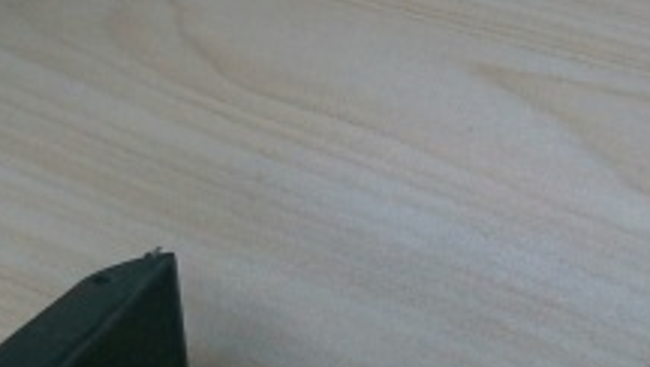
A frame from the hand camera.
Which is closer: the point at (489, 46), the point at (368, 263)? point at (368, 263)
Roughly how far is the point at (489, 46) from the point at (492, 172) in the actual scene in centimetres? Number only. 3
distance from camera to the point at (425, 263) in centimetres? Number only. 11
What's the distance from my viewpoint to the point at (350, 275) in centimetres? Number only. 11
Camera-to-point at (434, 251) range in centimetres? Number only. 11
